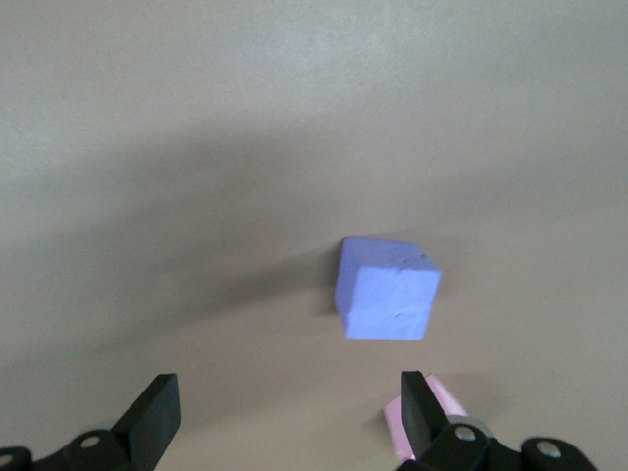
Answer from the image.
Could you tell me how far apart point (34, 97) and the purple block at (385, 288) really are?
about 10.8 inches
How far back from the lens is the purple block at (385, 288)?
about 10.6 inches
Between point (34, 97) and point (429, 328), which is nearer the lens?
point (34, 97)
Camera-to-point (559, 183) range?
about 12.2 inches
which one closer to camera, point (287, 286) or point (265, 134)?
point (265, 134)
